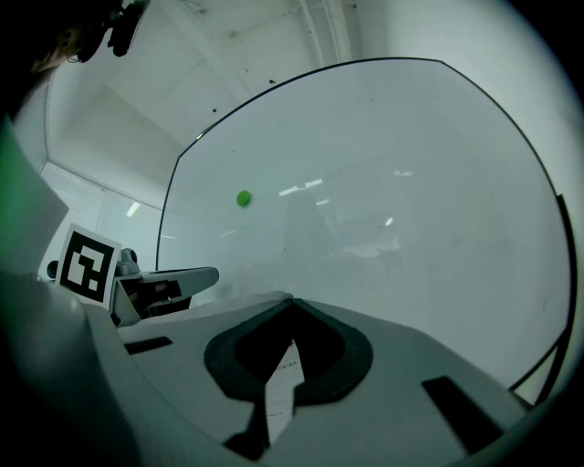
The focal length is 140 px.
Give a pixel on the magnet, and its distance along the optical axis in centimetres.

(243, 198), 23.5 centimeters

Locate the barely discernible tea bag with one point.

No barely discernible tea bag in view, so I can't say.

